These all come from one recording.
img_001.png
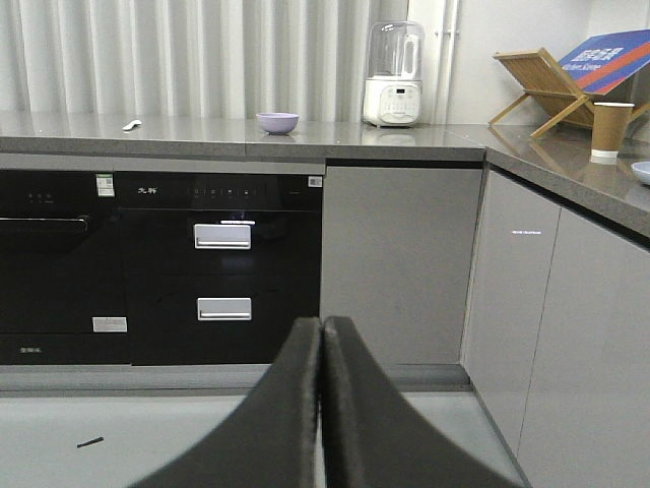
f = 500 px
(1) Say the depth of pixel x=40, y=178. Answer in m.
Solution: about 1.42m
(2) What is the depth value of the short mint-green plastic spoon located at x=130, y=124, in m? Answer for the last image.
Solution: about 1.62m
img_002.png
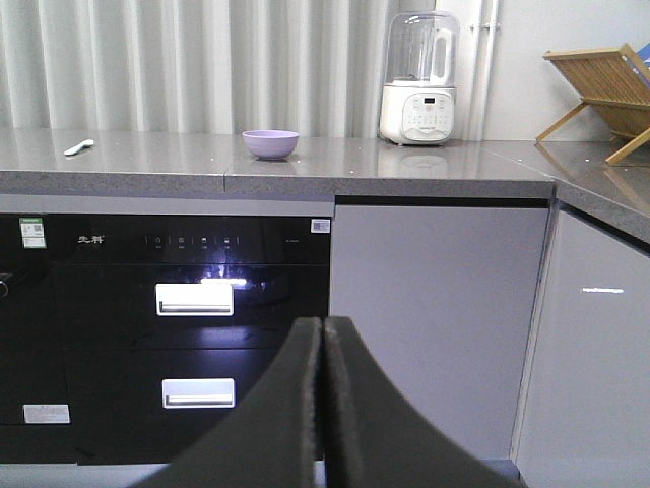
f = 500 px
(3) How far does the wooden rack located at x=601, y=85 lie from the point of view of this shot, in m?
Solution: about 1.40m
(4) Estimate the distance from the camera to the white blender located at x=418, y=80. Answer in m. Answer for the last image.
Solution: about 1.44m
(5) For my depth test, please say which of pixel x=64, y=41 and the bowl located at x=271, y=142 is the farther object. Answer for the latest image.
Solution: pixel x=64, y=41
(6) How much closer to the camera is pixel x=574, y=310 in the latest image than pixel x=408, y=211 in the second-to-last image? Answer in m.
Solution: 0.50m
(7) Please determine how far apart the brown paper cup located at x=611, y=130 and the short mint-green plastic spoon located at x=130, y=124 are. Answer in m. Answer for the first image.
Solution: about 1.39m
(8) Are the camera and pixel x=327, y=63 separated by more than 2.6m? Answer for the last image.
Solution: nope
